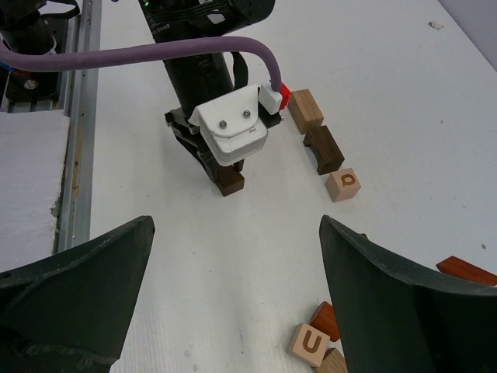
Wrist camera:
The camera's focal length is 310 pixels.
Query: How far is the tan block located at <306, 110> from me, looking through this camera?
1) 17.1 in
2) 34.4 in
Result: 1
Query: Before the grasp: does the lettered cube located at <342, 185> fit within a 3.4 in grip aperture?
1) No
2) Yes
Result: 2
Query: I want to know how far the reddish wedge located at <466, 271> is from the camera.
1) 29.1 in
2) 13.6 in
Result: 2
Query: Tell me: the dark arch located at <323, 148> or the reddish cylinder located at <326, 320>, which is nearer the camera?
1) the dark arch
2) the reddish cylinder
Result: 2
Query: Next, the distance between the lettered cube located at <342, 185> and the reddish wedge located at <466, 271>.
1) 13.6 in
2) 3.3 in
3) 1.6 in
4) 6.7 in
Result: 4
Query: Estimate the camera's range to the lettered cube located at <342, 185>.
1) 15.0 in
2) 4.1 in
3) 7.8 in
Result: 1
